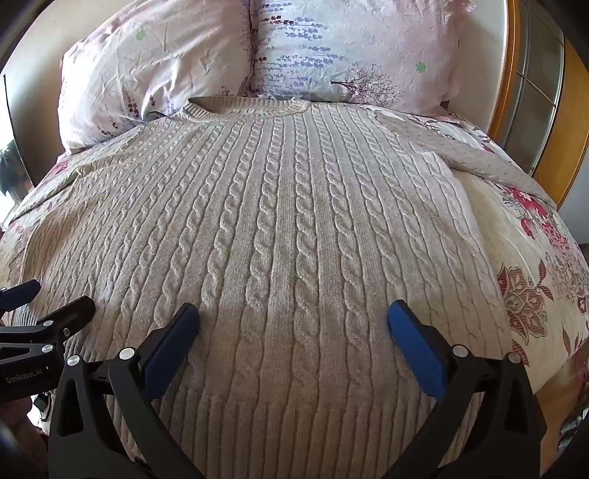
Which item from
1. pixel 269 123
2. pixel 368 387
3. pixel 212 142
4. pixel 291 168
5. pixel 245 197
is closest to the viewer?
pixel 368 387

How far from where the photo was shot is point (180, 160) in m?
0.22

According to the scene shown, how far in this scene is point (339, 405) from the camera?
7.8 centimetres

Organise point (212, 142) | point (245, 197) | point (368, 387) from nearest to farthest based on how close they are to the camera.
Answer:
point (368, 387)
point (245, 197)
point (212, 142)

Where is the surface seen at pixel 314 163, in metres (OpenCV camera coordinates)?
(0.020, -0.072, 0.209)

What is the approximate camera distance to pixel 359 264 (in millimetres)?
131

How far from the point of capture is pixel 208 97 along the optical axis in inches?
12.73

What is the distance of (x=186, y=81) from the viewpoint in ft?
0.96

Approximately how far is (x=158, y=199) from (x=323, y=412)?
198mm

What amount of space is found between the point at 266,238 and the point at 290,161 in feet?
0.33

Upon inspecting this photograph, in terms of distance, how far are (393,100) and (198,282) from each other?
1.457ft

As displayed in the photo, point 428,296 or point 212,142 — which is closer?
point 428,296

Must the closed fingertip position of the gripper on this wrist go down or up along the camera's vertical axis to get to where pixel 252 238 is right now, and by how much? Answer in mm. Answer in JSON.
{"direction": "up", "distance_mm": 37}

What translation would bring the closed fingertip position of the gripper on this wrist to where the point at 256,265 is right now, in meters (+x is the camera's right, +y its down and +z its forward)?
(-0.023, -0.021, 0.001)

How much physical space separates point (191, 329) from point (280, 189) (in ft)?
0.41

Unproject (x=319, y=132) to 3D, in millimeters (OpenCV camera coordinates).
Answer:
(32, -135, 265)

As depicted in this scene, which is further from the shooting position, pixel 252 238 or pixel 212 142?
pixel 212 142

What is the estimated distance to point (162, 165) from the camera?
21.7 centimetres

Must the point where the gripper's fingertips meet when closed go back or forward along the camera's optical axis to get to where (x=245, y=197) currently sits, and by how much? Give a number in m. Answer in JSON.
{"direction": "forward", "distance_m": 0.044}

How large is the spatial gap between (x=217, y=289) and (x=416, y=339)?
0.10 m

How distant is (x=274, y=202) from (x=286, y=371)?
117 mm

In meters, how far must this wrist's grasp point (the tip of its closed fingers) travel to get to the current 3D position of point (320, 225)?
0.05

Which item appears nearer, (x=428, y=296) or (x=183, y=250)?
(x=428, y=296)

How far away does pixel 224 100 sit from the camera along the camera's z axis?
0.34 m

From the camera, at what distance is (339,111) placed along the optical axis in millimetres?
321

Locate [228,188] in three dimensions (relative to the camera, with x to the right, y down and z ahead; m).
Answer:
(-0.055, -0.042, 0.181)

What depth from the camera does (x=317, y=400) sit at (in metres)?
0.08
